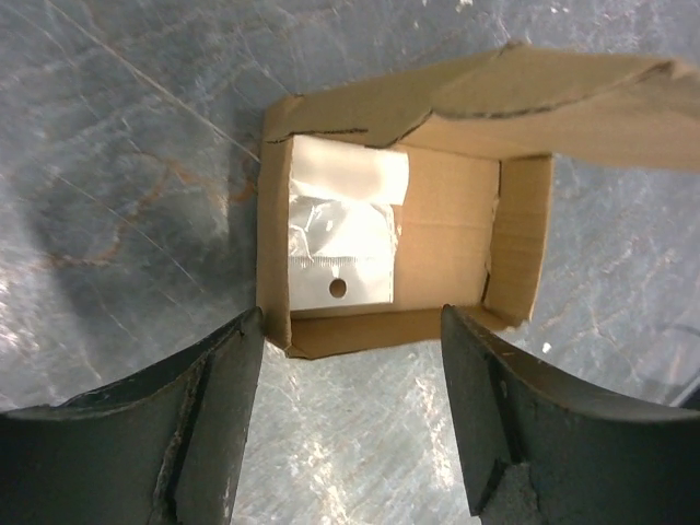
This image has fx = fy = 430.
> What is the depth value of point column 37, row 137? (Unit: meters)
approximately 0.120 meters
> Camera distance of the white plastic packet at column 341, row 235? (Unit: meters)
approximately 0.166 meters
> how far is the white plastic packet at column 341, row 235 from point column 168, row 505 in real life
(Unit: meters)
approximately 0.109 meters
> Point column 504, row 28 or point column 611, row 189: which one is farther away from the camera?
point column 611, row 189
